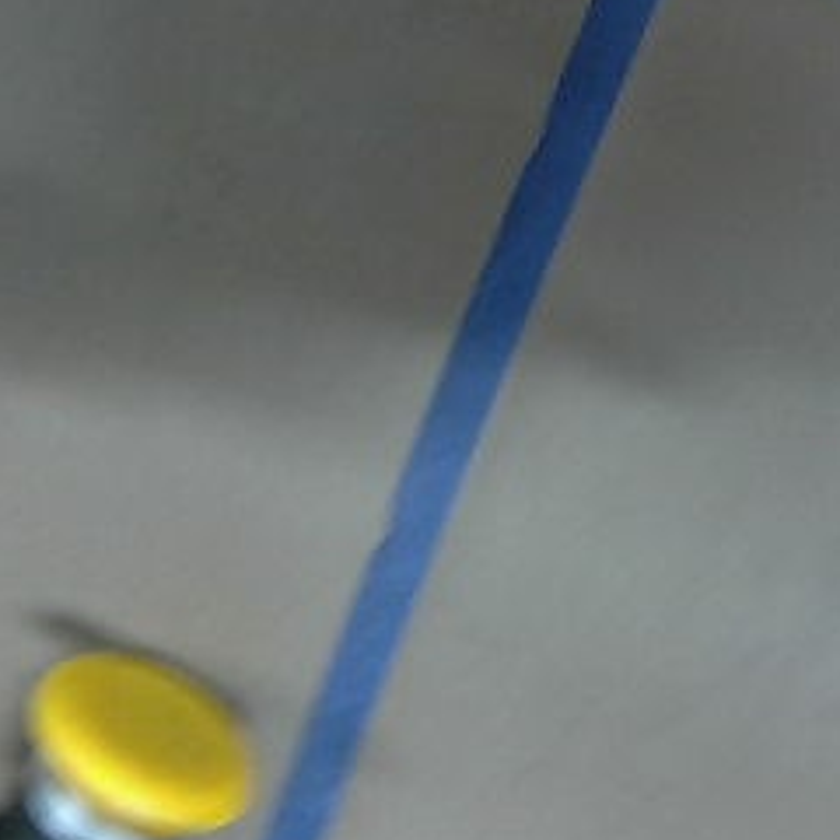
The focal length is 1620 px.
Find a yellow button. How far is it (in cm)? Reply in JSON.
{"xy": [127, 733], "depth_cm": 26.7}
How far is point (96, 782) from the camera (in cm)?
26.3
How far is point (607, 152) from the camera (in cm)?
25.9
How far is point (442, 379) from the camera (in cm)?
26.5
